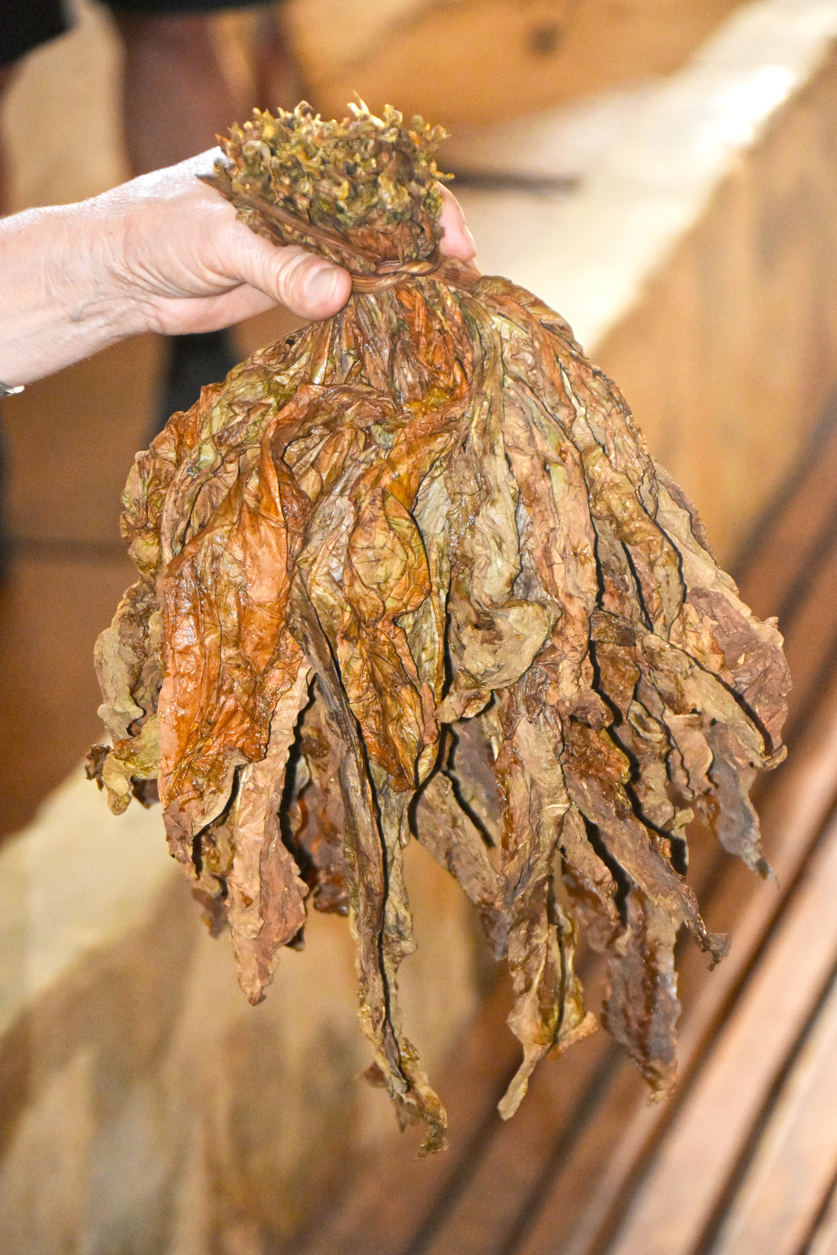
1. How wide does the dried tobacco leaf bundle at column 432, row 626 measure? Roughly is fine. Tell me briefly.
230 mm or so.
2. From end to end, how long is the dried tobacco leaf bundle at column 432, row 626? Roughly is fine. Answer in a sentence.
My estimate is 360 mm.
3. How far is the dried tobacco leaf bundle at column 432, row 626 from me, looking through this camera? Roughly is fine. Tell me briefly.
Roughly 681 mm from the viewpoint.
